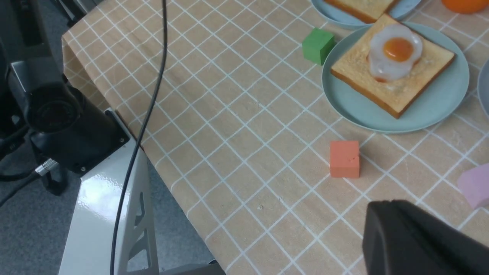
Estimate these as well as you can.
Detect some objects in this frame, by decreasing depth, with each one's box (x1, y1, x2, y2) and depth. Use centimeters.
1. green block: [302, 28, 335, 65]; 51.3 cm
2. fried egg: [368, 24, 423, 82]; 47.4 cm
3. light blue plate: [322, 23, 469, 134]; 45.9 cm
4. bread slice: [330, 15, 455, 118]; 45.8 cm
5. orange object: [330, 141, 360, 178]; 41.9 cm

